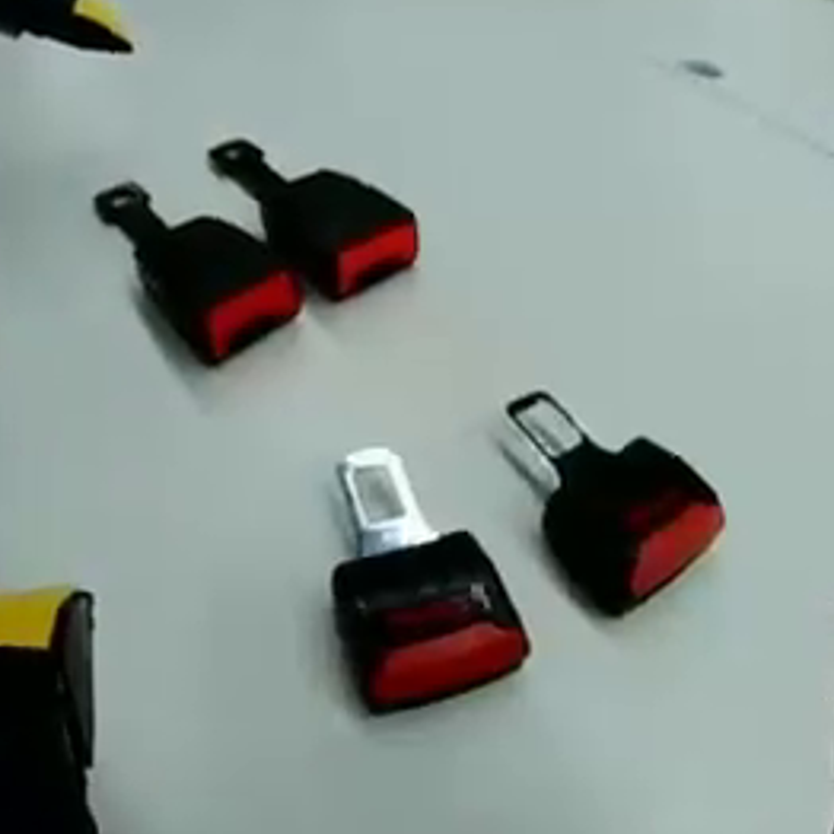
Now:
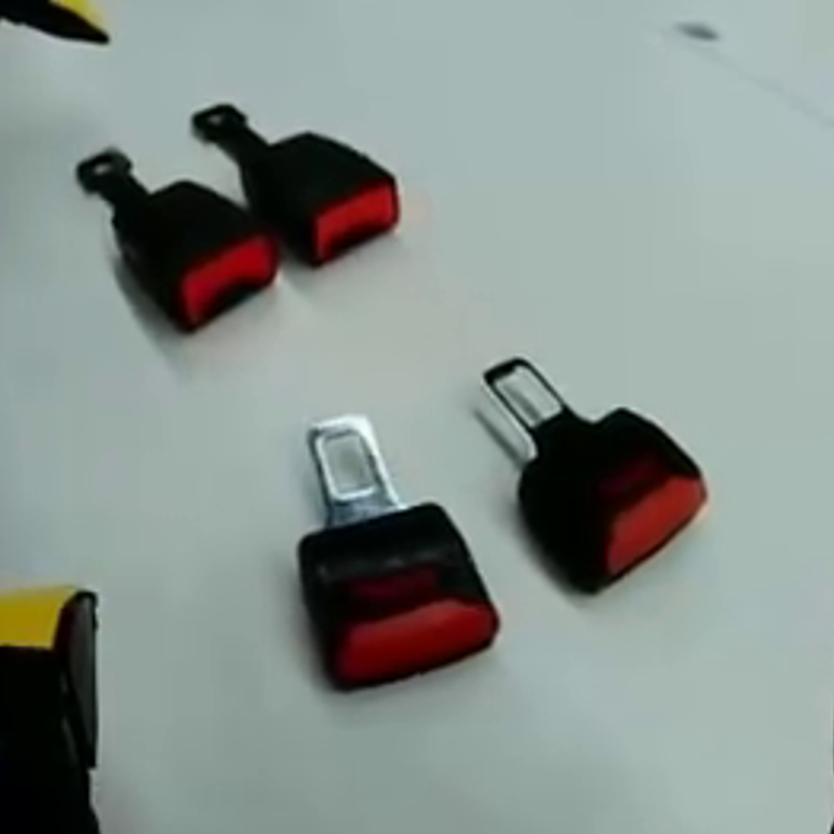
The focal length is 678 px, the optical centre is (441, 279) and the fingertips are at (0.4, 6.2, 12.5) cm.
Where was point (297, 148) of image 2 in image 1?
[316, 184]
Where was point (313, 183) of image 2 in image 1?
[334, 219]
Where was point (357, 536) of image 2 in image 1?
[390, 565]
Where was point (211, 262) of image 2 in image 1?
[235, 297]
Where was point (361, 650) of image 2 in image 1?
[395, 675]
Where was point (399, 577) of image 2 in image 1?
[433, 604]
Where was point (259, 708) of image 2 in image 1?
[293, 735]
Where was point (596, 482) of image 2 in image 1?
[619, 510]
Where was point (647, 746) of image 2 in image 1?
[670, 765]
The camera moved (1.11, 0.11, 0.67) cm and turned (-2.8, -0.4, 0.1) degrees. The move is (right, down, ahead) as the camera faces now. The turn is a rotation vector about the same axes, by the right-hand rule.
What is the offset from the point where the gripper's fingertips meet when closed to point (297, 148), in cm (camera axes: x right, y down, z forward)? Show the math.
Same point in image 1: (316, 184)
Lens distortion: too large to triangulate
Estimated depth: about 31.8 cm
Right of the camera: about -6.9 cm
Down from the camera: about -6.3 cm
From the fingertips = (right, down, depth) - fingertips = (-6.9, -6.3, 31.8) - (0.4, 6.2, 12.5) = (-7.3, -12.5, 19.3) cm
Between the fingers? no
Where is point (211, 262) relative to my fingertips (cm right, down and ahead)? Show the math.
Same point in image 1: (235, 297)
Lens distortion: too large to triangulate
Estimated depth: about 26.0 cm
Right of the camera: about -9.2 cm
Down from the camera: about -0.7 cm
From the fingertips = (right, down, depth) - fingertips = (-9.2, -0.7, 26.0) - (0.4, 6.2, 12.5) = (-9.6, -6.9, 13.5) cm
Between the fingers? no
